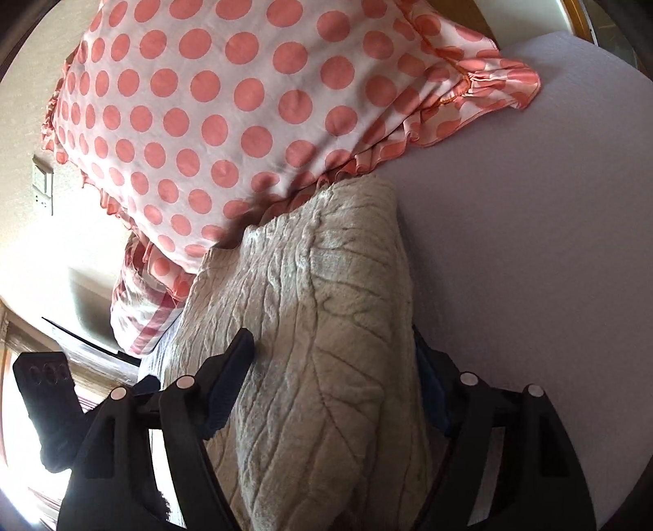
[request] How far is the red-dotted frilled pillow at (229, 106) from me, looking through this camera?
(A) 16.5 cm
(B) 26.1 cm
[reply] A
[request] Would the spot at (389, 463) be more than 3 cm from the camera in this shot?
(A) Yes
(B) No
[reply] A
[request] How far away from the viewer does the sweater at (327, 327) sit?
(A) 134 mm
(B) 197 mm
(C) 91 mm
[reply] C
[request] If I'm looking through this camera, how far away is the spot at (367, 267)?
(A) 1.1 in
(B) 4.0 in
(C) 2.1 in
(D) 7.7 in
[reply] B
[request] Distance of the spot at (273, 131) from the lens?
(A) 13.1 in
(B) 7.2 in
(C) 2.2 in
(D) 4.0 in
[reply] B
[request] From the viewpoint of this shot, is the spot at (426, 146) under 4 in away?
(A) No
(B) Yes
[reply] A
